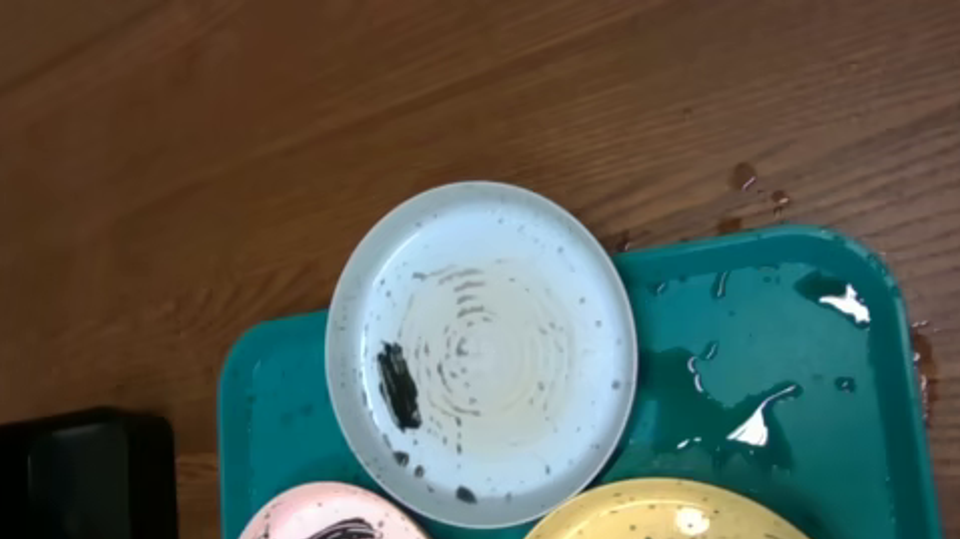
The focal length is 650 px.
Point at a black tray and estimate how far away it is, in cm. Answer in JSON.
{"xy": [71, 481], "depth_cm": 53.4}
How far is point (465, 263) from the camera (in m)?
0.369
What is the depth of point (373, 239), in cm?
37.5
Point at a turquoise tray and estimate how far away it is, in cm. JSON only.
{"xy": [822, 381], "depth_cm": 30.3}
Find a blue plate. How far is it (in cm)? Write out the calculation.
Position in the image: (486, 351)
Opposite edges: (481, 183), (481, 527)
Size in pixels = 527 - 183 = 344 px
True size ~ 18.7 cm
Distance = focal length * true size / size in pixels = 650 * 18.7 / 344 = 35.3 cm
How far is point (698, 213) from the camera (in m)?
0.338
